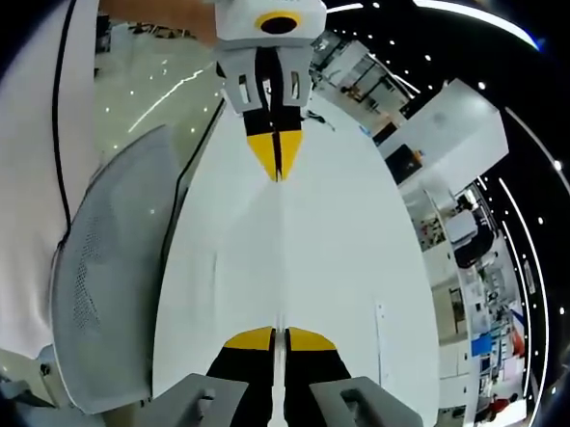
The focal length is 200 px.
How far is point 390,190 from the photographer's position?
44.92 inches

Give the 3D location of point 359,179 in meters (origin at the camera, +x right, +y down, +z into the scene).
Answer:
(0.355, -0.166, 0.926)

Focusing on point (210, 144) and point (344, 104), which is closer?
point (210, 144)

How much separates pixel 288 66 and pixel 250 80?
0.033 metres

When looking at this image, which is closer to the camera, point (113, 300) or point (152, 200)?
point (113, 300)

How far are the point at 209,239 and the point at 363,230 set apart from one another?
54.3 cm

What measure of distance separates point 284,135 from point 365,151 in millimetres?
1270

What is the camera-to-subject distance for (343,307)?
1.538 feet

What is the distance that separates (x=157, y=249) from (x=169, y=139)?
0.683 feet

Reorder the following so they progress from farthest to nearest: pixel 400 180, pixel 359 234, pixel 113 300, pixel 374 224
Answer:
1. pixel 400 180
2. pixel 374 224
3. pixel 359 234
4. pixel 113 300

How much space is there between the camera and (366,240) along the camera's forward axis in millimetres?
685

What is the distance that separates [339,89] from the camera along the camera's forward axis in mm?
5204

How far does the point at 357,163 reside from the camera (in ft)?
3.393

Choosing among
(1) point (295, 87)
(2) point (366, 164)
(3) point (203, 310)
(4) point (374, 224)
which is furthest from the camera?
(2) point (366, 164)

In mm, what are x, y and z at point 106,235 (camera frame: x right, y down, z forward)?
(-245, 24, 200)

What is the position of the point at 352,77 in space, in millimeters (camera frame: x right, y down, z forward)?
(1988, -4039, 4789)

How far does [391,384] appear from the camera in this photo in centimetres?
40.2

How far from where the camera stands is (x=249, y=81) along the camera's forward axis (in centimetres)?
13.4

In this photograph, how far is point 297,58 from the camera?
130mm

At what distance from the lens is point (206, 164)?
1.562 ft

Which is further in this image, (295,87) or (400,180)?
(400,180)

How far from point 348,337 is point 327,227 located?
1.045 ft

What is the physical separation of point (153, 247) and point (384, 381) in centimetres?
69.9
